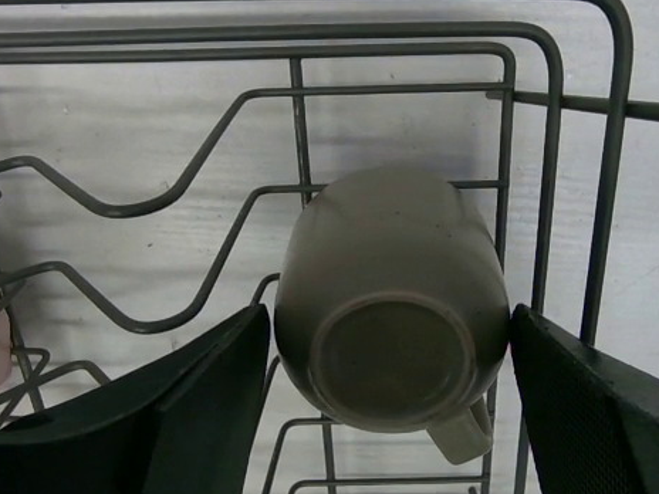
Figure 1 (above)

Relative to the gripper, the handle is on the right.
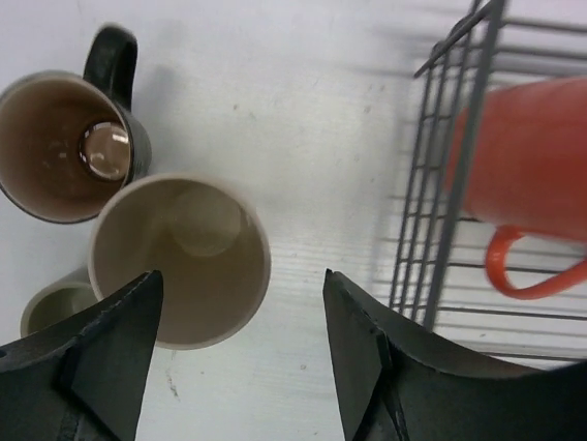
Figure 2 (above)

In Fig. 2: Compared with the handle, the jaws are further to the right in the image.
